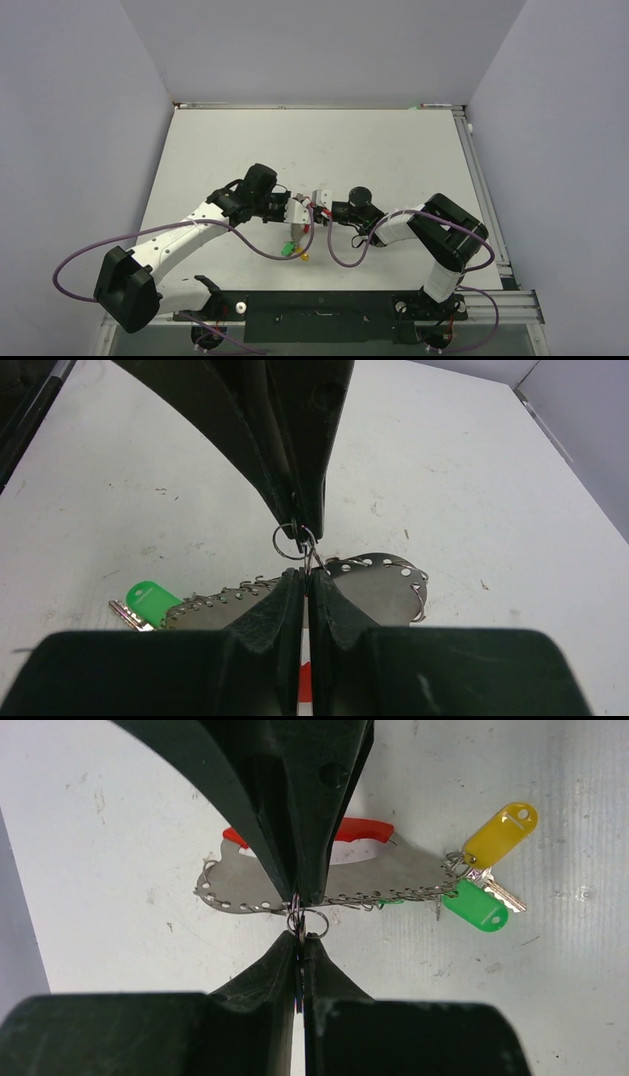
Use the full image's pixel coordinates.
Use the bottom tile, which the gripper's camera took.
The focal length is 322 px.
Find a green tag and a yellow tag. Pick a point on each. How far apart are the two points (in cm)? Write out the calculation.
Green tag: at (478, 907), depth ≈ 21.6 cm
Yellow tag: at (501, 832), depth ≈ 20.2 cm
Gap in the image plane ≈ 4.9 cm
Depth gap = 21.6 - 20.2 = 1.4 cm
Distance = √(gap in the image plane² + depth gap²) = √(4.9² + 1.4²) = 5.1 cm
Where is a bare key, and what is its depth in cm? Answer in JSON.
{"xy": [505, 896], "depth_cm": 21.2}
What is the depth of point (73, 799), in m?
0.368
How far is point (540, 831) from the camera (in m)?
0.197
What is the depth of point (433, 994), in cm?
24.7
